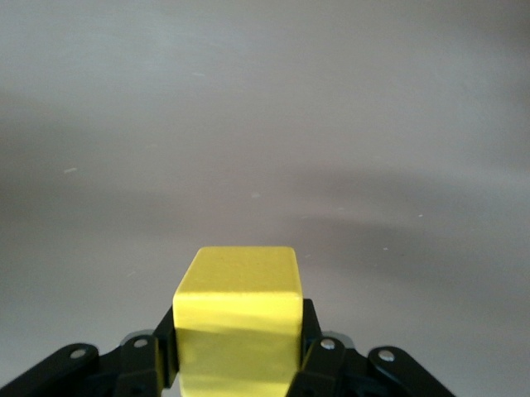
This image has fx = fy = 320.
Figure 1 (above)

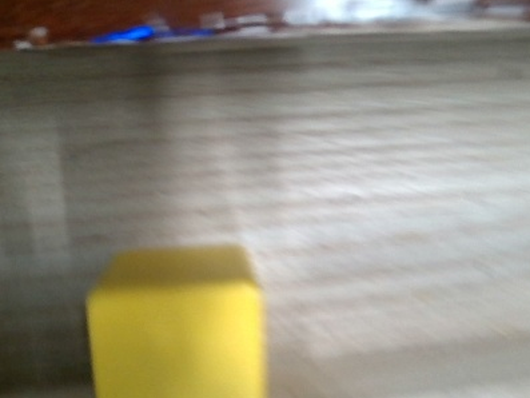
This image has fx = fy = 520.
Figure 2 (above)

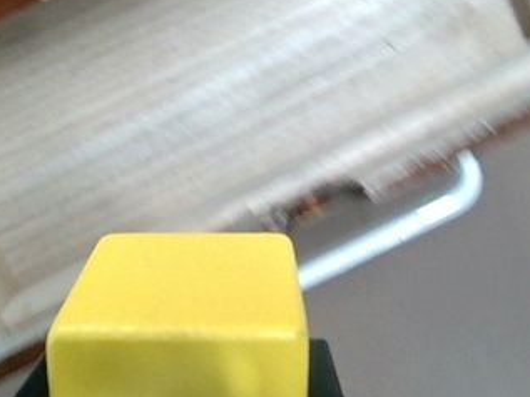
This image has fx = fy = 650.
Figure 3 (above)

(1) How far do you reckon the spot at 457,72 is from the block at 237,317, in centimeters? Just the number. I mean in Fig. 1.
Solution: 33.7
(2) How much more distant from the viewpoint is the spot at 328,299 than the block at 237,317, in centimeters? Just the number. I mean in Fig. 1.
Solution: 28.4
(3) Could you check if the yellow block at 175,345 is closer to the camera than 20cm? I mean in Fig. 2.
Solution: Yes
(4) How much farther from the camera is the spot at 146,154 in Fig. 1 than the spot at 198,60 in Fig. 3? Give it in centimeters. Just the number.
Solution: 4.8
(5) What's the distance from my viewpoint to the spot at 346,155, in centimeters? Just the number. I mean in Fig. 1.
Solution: 35.5
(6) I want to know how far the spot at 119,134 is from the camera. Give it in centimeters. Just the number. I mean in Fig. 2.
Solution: 17.9
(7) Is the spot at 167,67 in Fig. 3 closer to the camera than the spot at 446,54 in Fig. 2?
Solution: No
